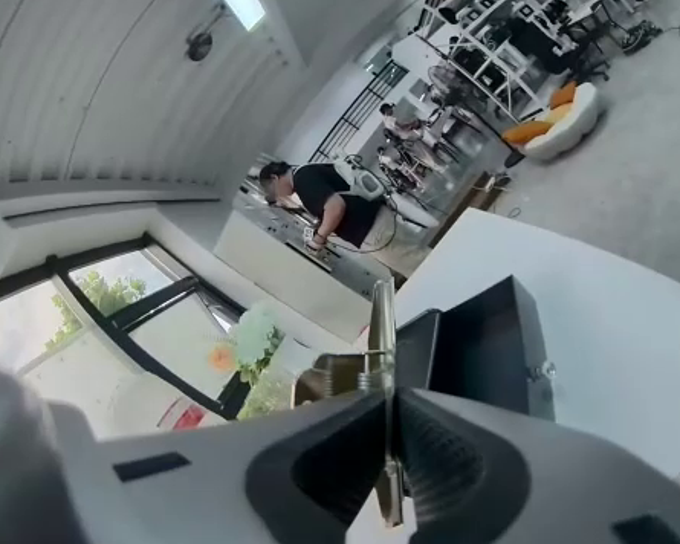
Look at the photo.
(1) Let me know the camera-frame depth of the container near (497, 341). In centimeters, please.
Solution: The container near (497, 341) sits about 24.3cm away.
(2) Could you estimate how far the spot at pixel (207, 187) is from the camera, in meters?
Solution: 2.775m from the camera.
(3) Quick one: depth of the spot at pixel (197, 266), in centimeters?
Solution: Depth: 190.3cm.
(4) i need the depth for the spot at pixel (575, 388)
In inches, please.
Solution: The depth is 5.0in.
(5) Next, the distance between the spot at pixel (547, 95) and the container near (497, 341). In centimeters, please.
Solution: Approximately 336.4cm.
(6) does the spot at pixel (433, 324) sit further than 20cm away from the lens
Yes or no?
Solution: yes
